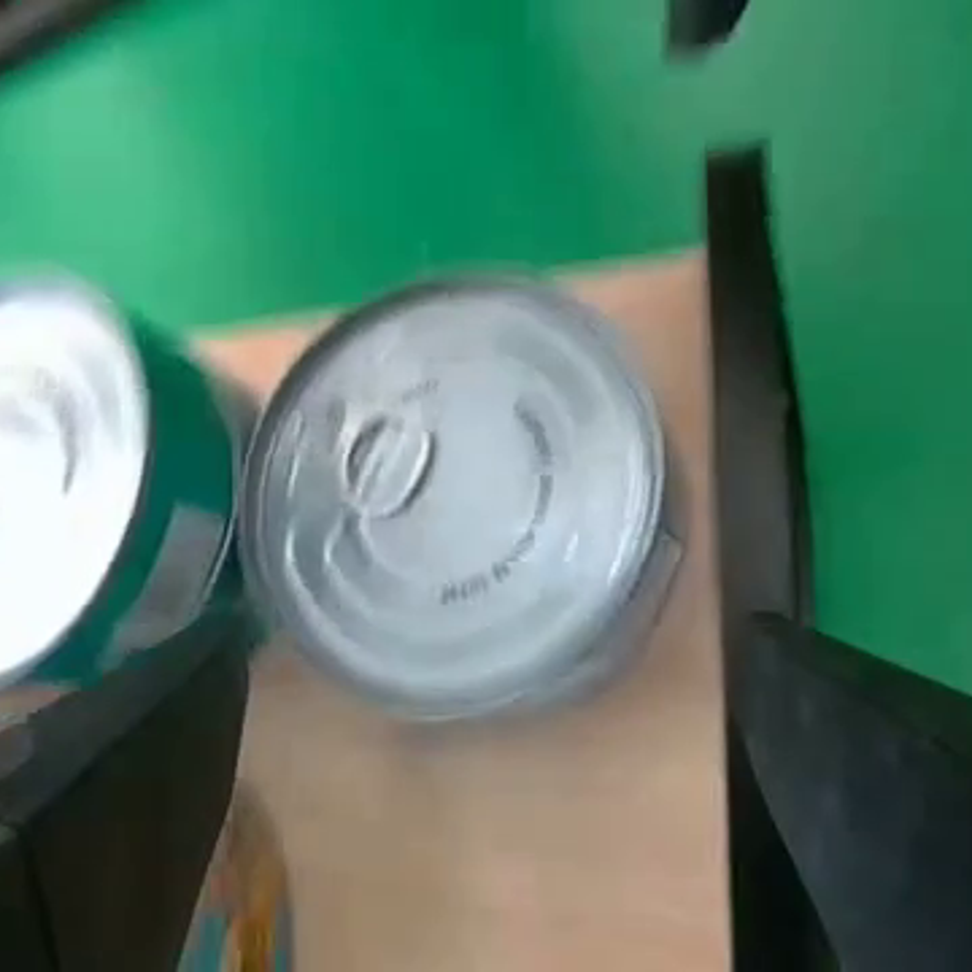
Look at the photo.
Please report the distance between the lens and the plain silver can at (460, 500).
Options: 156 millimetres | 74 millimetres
156 millimetres
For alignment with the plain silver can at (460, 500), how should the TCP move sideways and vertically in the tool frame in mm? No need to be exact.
Left: 2 millimetres, up: 1 millimetre
